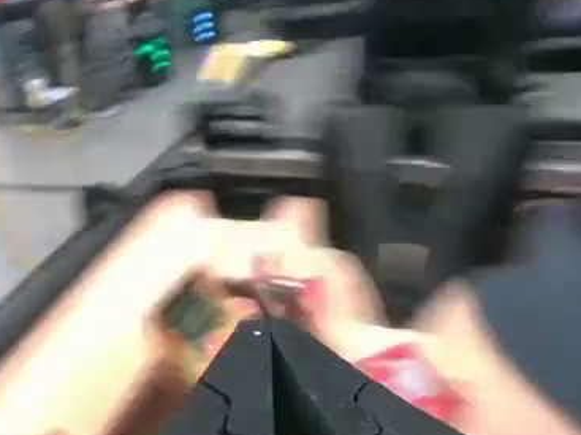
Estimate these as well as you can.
In this image, the depth of the spot at (x=271, y=195) is roughly 22.3 cm.
In this image, the depth of the spot at (x=133, y=325) is roughly 41.9 cm.
In this image, the depth of the spot at (x=27, y=408) is roughly 33.8 cm.
